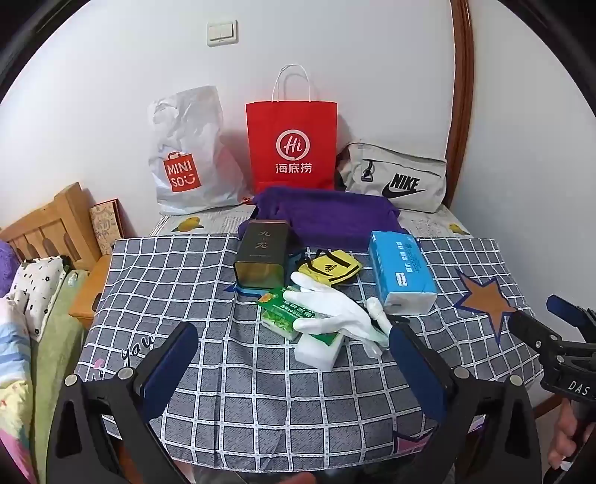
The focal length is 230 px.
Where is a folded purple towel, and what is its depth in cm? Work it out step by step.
Pixel: (327, 217)
Edges: (251, 214), (400, 225)
Span in pixels = √((400 − 251)² + (225 − 214)²) = 149 px
Actual span ≈ 34.4 cm
Distance = focal length × actual span ÷ span in pixels = 230 × 34.4 ÷ 149 = 53.1 cm
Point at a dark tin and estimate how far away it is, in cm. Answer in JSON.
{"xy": [261, 257], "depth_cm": 34.9}
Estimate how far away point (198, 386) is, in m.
0.247
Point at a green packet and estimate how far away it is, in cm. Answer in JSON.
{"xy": [283, 311], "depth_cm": 30.4}
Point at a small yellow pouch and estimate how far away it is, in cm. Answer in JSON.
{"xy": [330, 266], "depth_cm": 39.7}
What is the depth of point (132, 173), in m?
0.625
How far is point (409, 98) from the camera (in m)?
0.552
